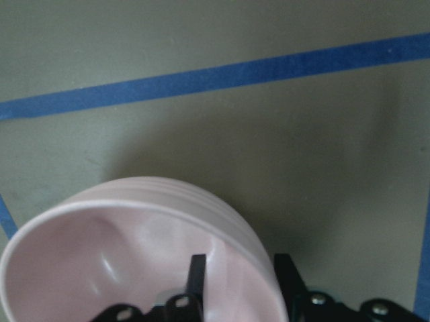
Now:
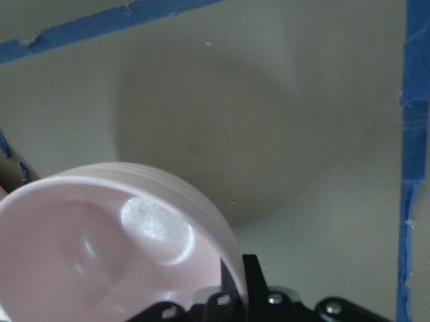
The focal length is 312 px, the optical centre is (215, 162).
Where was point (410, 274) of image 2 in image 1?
out of view
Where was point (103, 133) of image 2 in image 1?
out of view
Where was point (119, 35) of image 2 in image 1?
out of view
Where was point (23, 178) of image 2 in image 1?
out of view
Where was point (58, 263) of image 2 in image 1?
out of view
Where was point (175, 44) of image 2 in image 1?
out of view
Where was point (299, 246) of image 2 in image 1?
out of view
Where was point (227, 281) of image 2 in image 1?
on the gripper
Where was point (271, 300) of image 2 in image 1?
on the gripper
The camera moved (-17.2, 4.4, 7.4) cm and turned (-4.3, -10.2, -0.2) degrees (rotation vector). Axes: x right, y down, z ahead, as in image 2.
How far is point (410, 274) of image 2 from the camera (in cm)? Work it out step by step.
In image 1: out of view, so can't triangulate
Depth ≈ 17.3 cm
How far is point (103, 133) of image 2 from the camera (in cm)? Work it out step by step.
In image 1: out of view, so can't triangulate
Depth ≈ 18.1 cm
